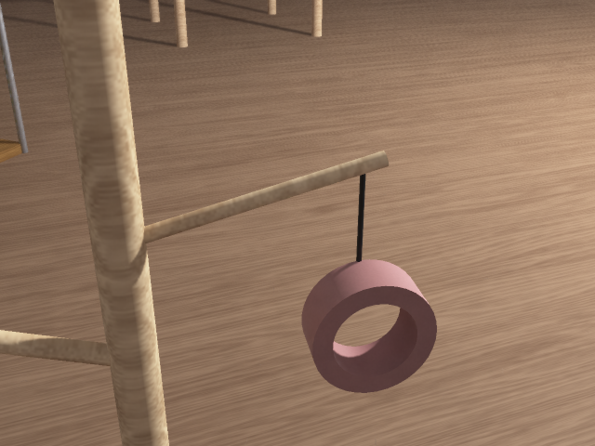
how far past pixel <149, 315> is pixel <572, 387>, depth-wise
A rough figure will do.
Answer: Approximately 334 mm
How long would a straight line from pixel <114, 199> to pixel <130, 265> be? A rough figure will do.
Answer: Approximately 25 mm
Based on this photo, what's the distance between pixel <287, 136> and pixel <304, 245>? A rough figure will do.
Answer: Approximately 388 mm
